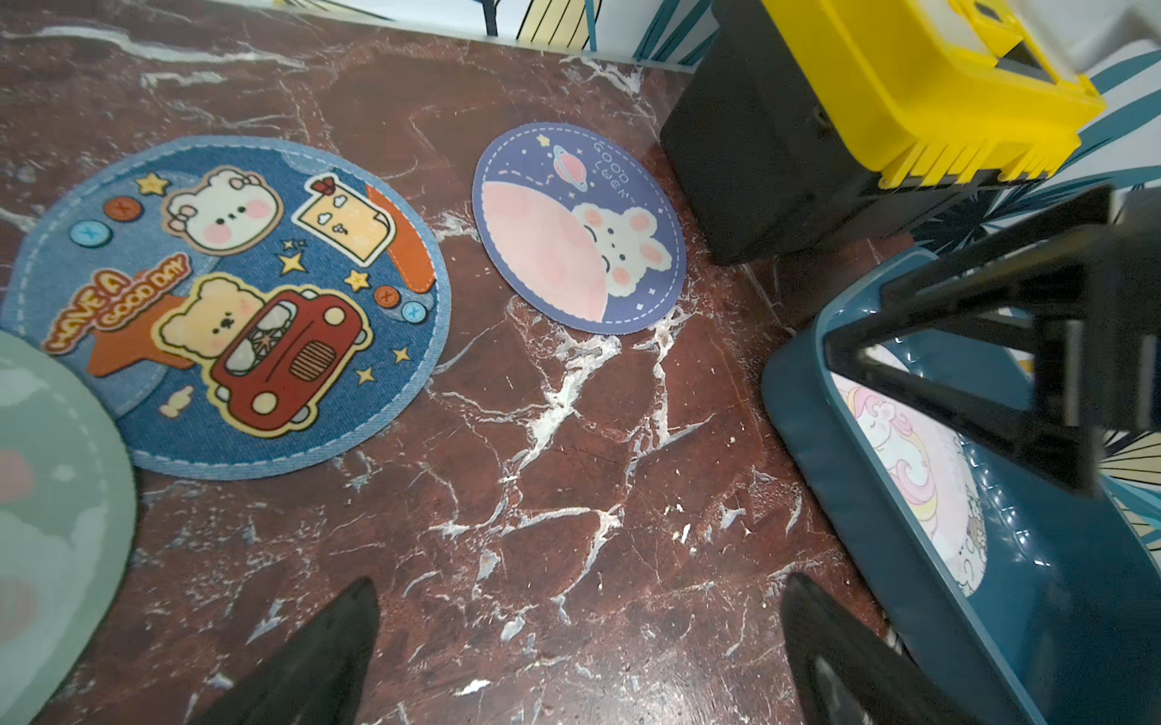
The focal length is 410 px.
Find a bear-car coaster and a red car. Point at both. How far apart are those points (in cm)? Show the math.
Bear-car coaster: pixel (231, 285), depth ≈ 20.6 cm
Red car: pixel (280, 366), depth ≈ 20.2 cm
Difference in the image plane ≈ 4.7 cm
Depth difference = 20.6 − 20.2 = 0.4 cm
Total distance = √(difference in the image plane² + depth difference²) = √(4.7² + 0.4²) = 4.7 cm
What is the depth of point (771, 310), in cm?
36.9
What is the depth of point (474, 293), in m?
0.260
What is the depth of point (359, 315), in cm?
22.5
